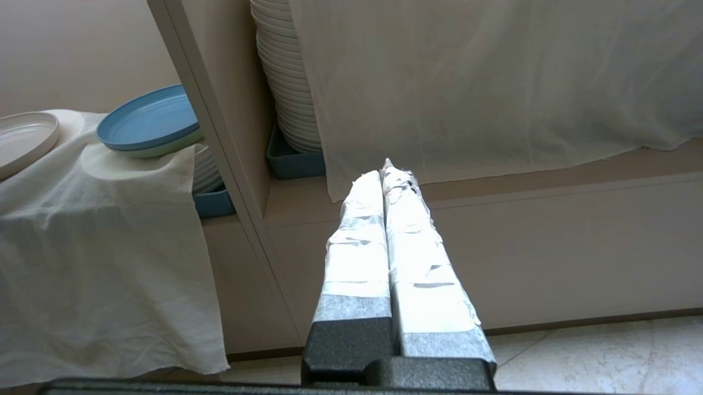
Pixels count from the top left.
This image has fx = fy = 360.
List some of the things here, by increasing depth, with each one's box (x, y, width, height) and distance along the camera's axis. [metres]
- white plate: [252, 10, 46, 33], 0.426 m
- white plate: [257, 24, 43, 28], 0.437 m
- white plate: [257, 31, 45, 28], 0.444 m
- white cloth: [289, 0, 414, 201], 0.462 m
- blue tray: [193, 187, 43, 31], 0.471 m
- white cloth: [0, 110, 228, 277], 0.491 m
- blue tray: [266, 122, 60, 57], 0.520 m
- blue plate: [97, 85, 102, 65], 0.567 m
- white plate: [0, 112, 59, 68], 0.581 m

